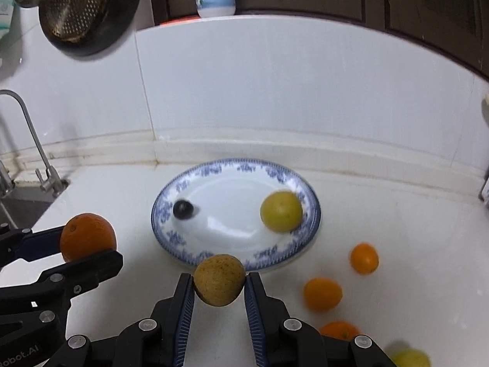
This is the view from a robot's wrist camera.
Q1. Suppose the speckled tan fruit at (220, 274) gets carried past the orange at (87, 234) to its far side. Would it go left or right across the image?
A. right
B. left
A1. B.

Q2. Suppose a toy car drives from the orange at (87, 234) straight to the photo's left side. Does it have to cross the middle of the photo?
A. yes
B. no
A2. B.

